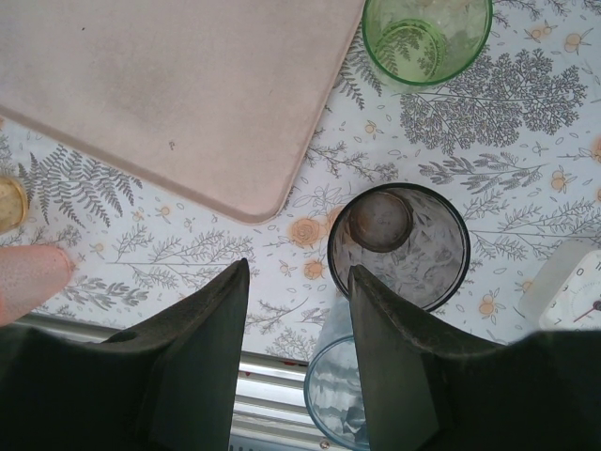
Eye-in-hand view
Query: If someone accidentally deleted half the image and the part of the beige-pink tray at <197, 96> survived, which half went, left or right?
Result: right
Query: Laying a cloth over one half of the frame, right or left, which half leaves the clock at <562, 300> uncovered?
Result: left
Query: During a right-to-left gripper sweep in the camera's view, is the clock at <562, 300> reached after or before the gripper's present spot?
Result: before
